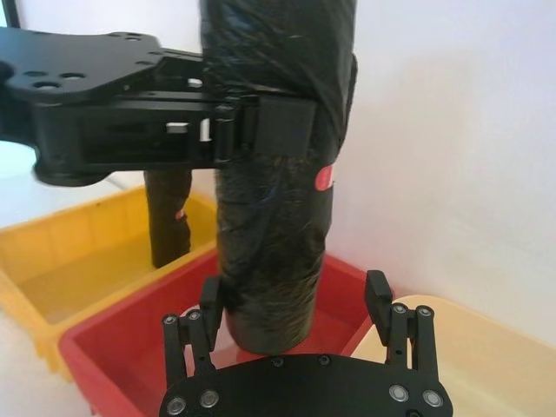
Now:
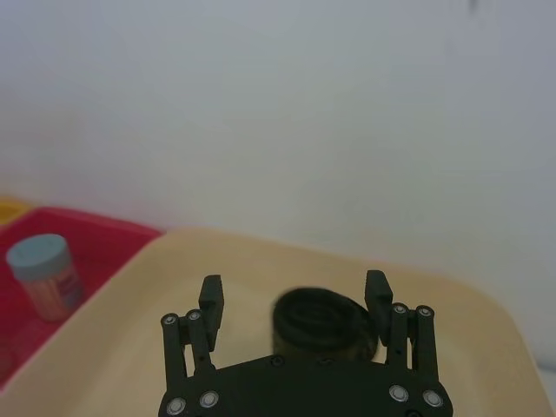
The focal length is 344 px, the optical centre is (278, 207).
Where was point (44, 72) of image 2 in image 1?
hidden
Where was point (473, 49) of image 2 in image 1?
out of view
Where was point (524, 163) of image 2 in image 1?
out of view
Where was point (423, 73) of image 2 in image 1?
out of view
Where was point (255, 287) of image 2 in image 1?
[494, 387]
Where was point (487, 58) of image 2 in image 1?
out of view
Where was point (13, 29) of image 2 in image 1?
hidden
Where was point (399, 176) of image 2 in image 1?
out of view
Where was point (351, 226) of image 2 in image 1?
out of view
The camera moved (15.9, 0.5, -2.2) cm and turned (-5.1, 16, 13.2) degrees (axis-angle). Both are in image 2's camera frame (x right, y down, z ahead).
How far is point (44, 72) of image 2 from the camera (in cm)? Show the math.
Match in image 1: hidden, so can't triangulate
Depth ≈ 34.4 cm
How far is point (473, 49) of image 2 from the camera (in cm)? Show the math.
Match in image 1: out of view, so can't triangulate
Depth ≈ 24.5 cm
